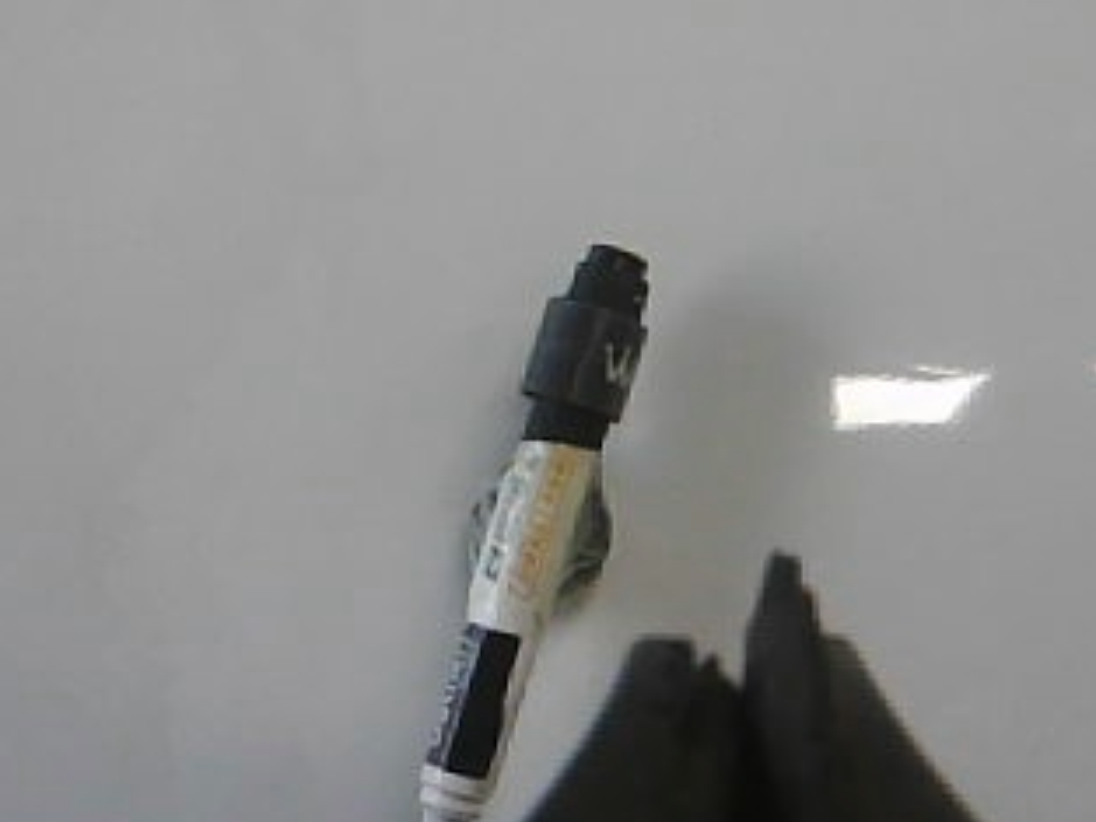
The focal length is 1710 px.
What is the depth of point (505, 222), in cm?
37.5
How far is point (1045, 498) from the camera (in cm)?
36.8
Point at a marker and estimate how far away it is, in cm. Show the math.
Position in the image: (579, 379)
Edge pixels: (472, 571), (555, 599)
Apparent span = √((555 − 472)² + (599 − 571)²) = 88 px
Physical span ≈ 1.8 cm
Depth = focal length × physical span ÷ apparent span = 1710 × 1.8 ÷ 88 = 35.0 cm
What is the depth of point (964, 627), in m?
0.365
